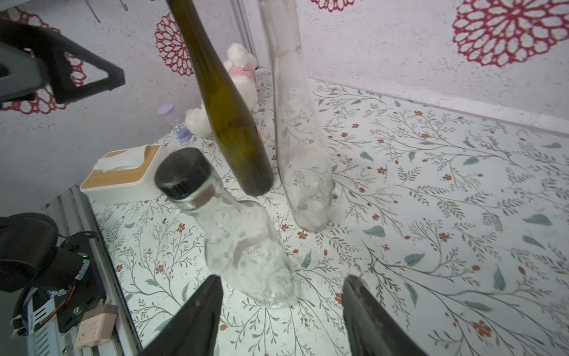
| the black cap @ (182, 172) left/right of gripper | left |
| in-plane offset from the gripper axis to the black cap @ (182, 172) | left: 5 centimeters, then up: 4 centimeters |
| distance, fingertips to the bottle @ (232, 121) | 26 centimeters |
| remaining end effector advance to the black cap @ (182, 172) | 3 centimeters |
